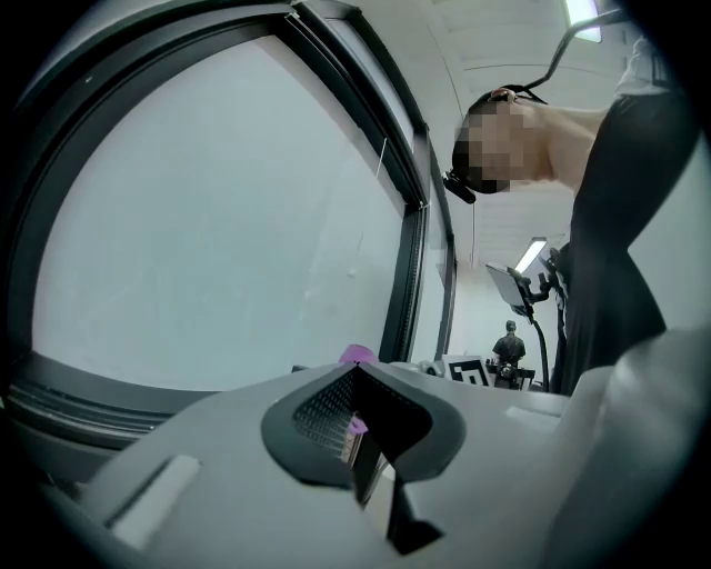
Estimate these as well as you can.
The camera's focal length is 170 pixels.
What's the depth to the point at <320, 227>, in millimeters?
From the viewpoint of this photo, the point at <320, 227> is 351 mm away.
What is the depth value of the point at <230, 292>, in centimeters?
The depth of the point at <230, 292> is 21.4 cm.
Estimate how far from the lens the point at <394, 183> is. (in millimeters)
Seen from the camera, the point at <394, 183> lies at a depth of 605 mm.
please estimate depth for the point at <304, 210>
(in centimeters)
In camera coordinates, the point at <304, 210> has a depth of 31.4 cm.
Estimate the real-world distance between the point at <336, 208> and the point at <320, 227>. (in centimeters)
The point at <336, 208> and the point at <320, 227> are 7.5 cm apart.
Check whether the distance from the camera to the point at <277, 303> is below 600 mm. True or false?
True
